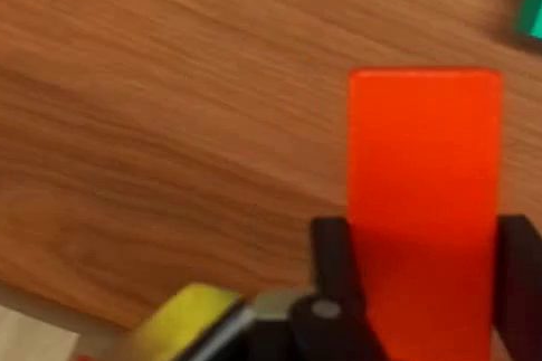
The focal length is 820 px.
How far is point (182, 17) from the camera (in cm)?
33.6
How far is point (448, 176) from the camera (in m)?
0.159
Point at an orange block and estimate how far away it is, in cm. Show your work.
Pixel: (424, 168)
Edge pixels: (346, 217), (496, 218)
Size in the image = sqrt((496 - 346)^2 + (218 - 217)^2) = 150 px
True size: about 2.9 cm
Depth = focal length * true size / size in the image = 820 * 2.9 / 150 = 15.9 cm
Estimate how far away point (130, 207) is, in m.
0.367
